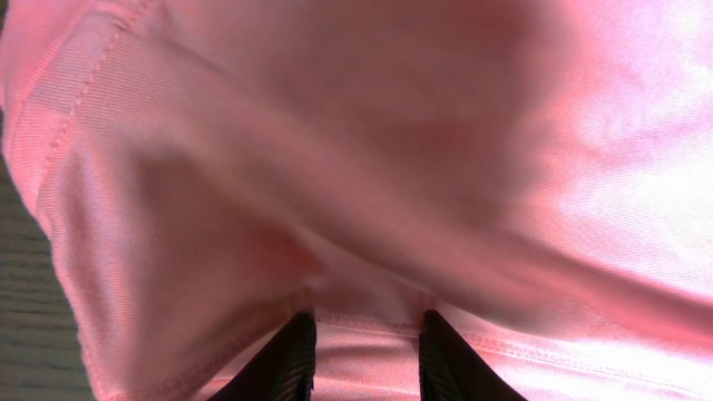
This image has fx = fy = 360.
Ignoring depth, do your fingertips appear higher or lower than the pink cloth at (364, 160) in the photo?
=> Lower.
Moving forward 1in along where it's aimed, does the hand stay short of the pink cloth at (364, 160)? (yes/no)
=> No.
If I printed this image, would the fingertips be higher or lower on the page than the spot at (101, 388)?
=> Higher.
